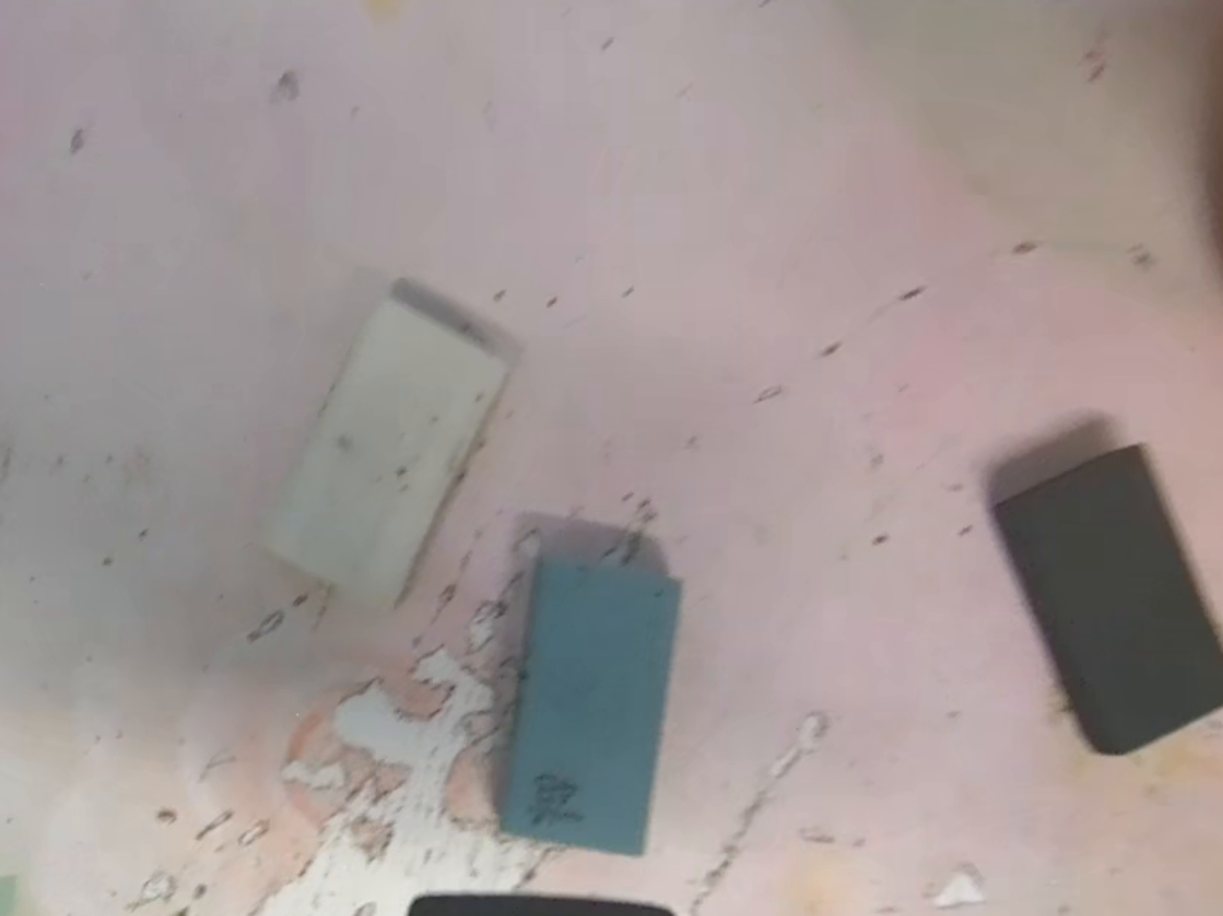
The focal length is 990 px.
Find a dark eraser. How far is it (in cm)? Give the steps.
Location: (1093, 545)
Edge pixels: (1042, 633), (1191, 573)
Size in pixels = √((1191 − 1042)² + (633 − 573)²) = 161 px
Actual size ≈ 2.6 cm
Depth = focal length × actual size / size in pixels = 990 × 2.6 / 161 = 16.0 cm
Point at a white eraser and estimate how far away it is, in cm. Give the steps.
Location: (417, 386)
Edge pixels: (323, 579), (448, 325)
Size in pixels = √((448 − 323)² + (579 − 325)²) = 283 px
Actual size ≈ 4.4 cm
Depth = focal length × actual size / size in pixels = 990 × 4.4 / 283 = 15.4 cm
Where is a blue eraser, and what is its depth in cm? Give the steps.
Location: (604, 612)
Edge pixels: (518, 695), (662, 716)
Size in pixels = √((662 − 518)² + (716 − 695)²) = 146 px
Actual size ≈ 2.4 cm
Depth = focal length × actual size / size in pixels = 990 × 2.4 / 146 = 16.3 cm
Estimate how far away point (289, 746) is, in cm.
17.0
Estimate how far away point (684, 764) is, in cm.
17.2
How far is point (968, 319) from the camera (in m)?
0.175
